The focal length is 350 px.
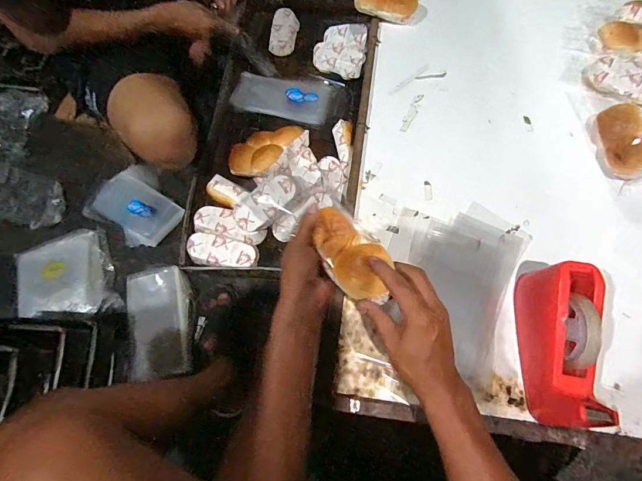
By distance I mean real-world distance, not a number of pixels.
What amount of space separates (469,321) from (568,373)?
0.136 m

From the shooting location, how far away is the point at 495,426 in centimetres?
47.5

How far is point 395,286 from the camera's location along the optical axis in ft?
1.227

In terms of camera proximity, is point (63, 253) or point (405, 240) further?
point (63, 253)

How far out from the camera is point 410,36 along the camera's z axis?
0.751 meters

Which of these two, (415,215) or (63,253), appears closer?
(415,215)

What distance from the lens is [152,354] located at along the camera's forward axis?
2.592 feet

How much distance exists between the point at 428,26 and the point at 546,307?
65.4 centimetres

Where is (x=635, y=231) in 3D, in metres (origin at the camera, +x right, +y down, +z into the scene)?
(0.534, -0.016, 0.563)

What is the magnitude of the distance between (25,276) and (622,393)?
121.3cm

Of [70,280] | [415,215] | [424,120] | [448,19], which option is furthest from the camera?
[70,280]

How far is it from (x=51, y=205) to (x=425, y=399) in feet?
3.434

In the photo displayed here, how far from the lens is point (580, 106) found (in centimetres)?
65.3

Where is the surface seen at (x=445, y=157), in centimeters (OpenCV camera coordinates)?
(23.2, -15.5, 63.0)

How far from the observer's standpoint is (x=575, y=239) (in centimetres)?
56.3

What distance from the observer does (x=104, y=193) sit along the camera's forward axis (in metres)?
1.004

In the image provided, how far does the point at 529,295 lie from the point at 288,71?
80.4 centimetres

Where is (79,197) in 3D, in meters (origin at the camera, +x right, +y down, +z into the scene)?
(-0.665, -0.121, 0.999)

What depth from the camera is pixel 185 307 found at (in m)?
0.814

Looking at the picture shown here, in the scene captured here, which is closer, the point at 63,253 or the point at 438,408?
the point at 438,408

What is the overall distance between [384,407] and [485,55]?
722 mm

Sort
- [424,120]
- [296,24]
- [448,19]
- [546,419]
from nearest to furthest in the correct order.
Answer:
[546,419] < [424,120] < [448,19] < [296,24]

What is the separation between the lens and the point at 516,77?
2.255ft
